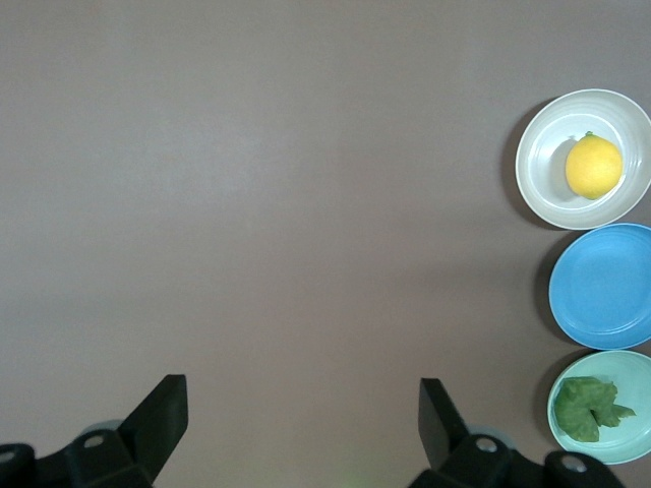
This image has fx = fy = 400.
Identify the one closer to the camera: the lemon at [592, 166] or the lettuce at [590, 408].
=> The lemon.
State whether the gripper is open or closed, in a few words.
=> The gripper is open.
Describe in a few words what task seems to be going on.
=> Sorting food onto plates
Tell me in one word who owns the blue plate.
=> Unknown
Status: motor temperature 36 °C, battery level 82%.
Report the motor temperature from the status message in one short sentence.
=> The motor temperature is 36 °C.
